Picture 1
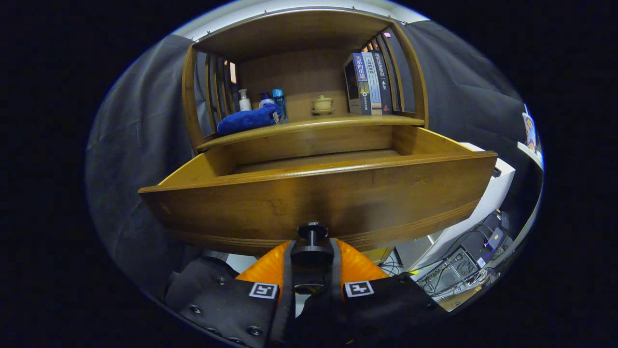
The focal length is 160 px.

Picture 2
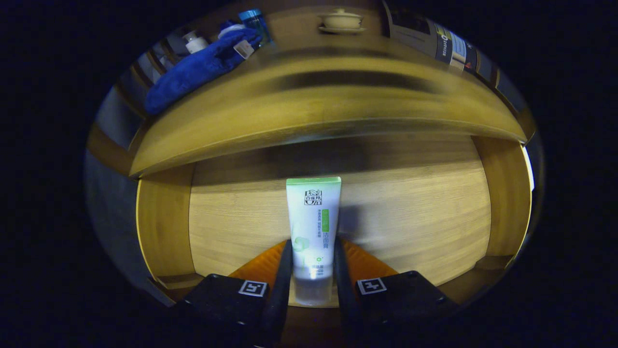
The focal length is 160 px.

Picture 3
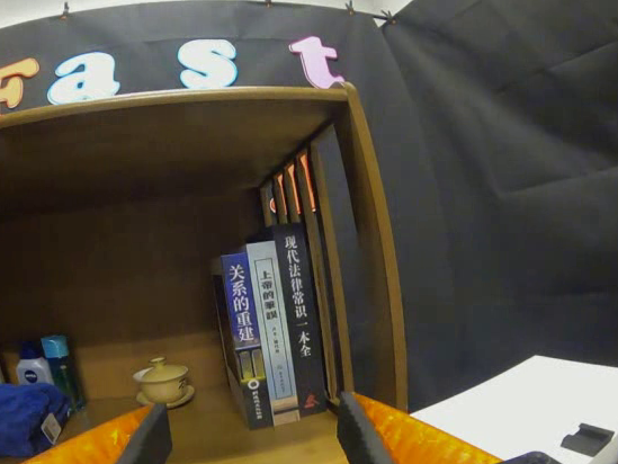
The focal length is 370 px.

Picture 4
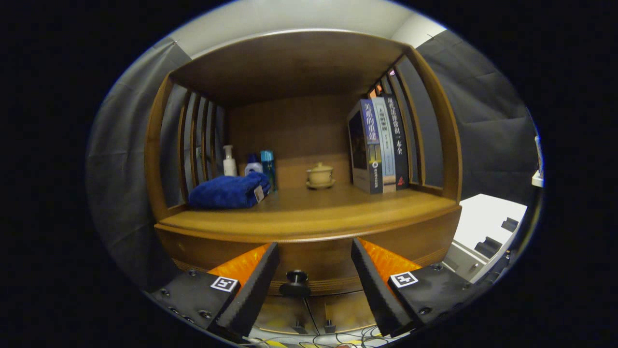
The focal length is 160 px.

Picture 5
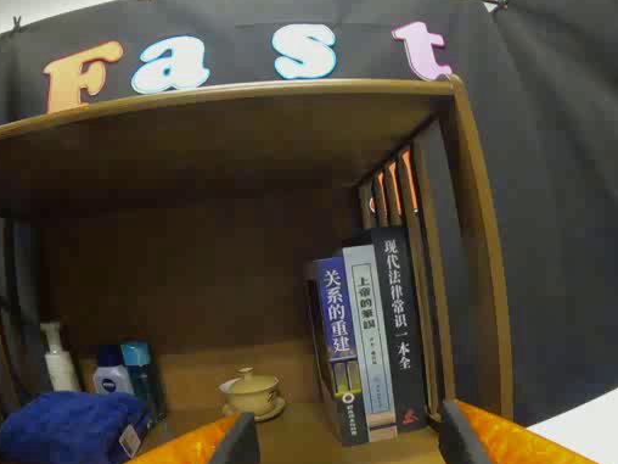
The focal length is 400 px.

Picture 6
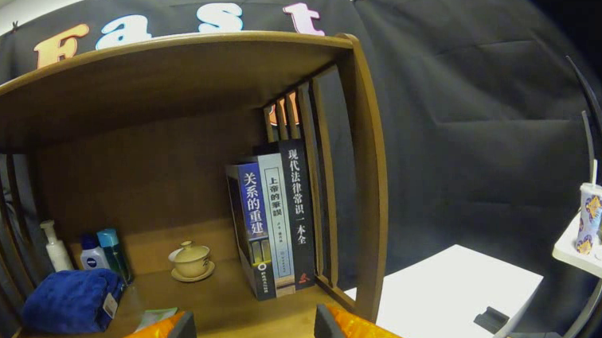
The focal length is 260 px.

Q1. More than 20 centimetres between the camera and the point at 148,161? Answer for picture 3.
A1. Yes.

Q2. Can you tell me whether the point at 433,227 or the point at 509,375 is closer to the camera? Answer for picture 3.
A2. Between the point at 509,375 and the point at 433,227, the nearer to the camera turns out to be the point at 509,375.

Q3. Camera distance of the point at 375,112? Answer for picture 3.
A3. The point at 375,112 is at a depth of 128.1 centimetres.

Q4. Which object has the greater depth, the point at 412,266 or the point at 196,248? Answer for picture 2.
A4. Between the point at 196,248 and the point at 412,266, the one that lies farther from the camera is the point at 196,248.

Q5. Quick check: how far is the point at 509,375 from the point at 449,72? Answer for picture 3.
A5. The vector from the point at 509,375 to the point at 449,72 has a length of 124.7 centimetres.

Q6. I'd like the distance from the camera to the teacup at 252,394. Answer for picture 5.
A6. The picture puts the teacup at 252,394 at a depth of 50.5 centimetres.

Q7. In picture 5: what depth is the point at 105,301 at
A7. From where the picture was taken, the point at 105,301 is about 61.5 centimetres away.

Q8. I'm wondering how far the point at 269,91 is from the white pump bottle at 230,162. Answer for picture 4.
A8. The Euclidean distance from the white pump bottle at 230,162 to the point at 269,91 measures 35.0 centimetres.

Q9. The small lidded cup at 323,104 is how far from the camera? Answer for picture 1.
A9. From the look of it, the small lidded cup at 323,104 is 50.7 centimetres from the camera.

